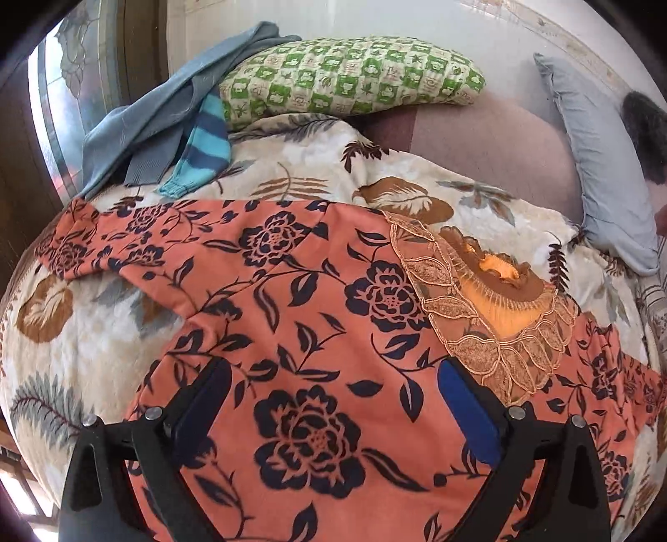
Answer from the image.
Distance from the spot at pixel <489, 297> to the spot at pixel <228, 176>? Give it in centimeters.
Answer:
36.8
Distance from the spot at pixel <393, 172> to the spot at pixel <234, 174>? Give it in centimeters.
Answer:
25.3
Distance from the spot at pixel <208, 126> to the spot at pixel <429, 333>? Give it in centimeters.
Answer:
45.9
